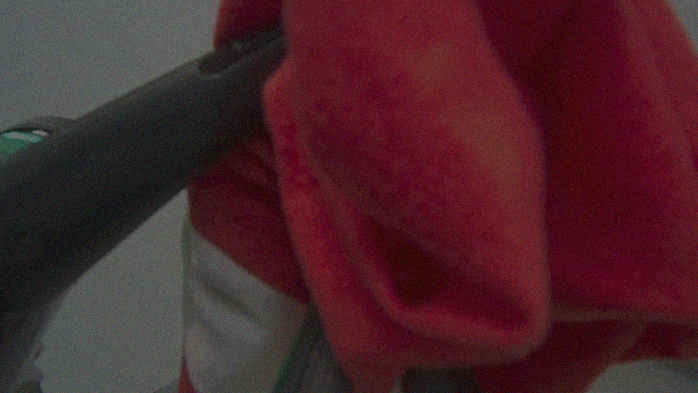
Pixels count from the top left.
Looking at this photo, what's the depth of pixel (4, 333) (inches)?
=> 3.5 inches
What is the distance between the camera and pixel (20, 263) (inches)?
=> 3.2 inches
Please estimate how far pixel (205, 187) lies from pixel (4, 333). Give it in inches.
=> 2.1 inches
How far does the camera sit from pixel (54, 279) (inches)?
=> 3.3 inches
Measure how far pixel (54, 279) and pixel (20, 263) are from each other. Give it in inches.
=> 0.3 inches
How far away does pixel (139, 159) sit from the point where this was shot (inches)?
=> 3.2 inches
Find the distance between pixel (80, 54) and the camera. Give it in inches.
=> 21.3 inches
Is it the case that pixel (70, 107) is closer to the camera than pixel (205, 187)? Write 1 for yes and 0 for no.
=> 0
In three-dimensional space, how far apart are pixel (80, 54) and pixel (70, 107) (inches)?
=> 2.7 inches
